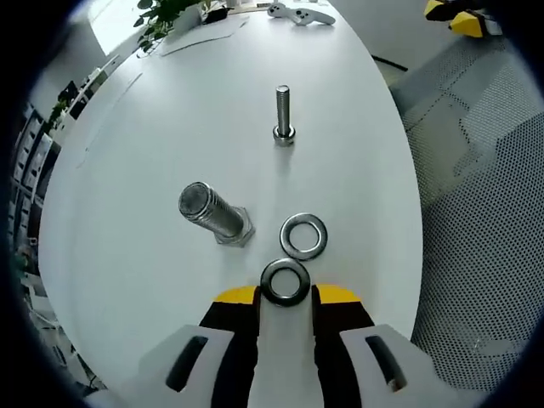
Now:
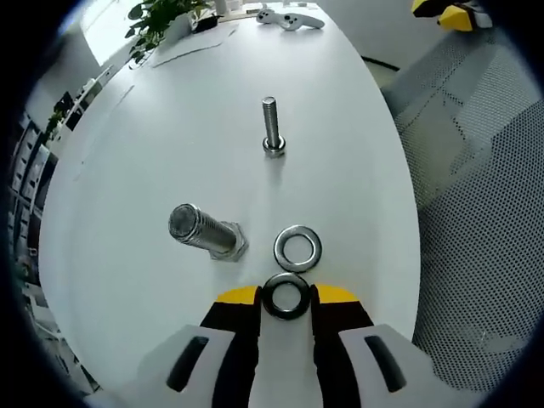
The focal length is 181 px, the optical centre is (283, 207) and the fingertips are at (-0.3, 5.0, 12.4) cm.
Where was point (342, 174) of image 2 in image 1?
[349, 166]
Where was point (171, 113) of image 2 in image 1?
[179, 101]
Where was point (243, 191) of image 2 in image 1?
[251, 178]
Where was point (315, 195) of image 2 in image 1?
[322, 185]
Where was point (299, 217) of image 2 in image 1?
[306, 205]
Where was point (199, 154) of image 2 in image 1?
[208, 140]
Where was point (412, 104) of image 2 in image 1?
[419, 103]
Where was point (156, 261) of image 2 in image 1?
[160, 246]
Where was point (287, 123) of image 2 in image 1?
[297, 113]
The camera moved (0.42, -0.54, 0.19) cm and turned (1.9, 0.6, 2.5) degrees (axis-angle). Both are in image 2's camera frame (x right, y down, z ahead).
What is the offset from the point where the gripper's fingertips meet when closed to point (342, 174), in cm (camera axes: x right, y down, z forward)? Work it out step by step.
Same point in image 1: (349, 166)
Lens distortion: small
With the camera's turn undone = (349, 166) rotated by (-1.9, -0.6, -2.5) degrees = (345, 170)
Disparity in y = 170 - 174 = -4 px, too small to triangulate
Estimated depth: about 15.3 cm
Right of the camera: about 5.3 cm
Down from the camera: about -2.9 cm
Offset = (right, down, depth) - fingertips = (5.3, -2.9, 15.3) - (-0.3, 5.0, 12.4) = (5.6, -7.9, 2.9) cm
Would closing now pinch that exact spot? no
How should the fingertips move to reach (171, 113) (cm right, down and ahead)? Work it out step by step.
Same point in image 1: (179, 101)
Lens distortion: too large to triangulate
Estimated depth: about 19.7 cm
Right of the camera: about -16.2 cm
Down from the camera: about -13.5 cm
Offset = (right, down, depth) - fingertips = (-16.2, -13.5, 19.7) - (-0.3, 5.0, 12.4) = (-15.9, -18.5, 7.3) cm
Would closing now pinch that exact spot? no
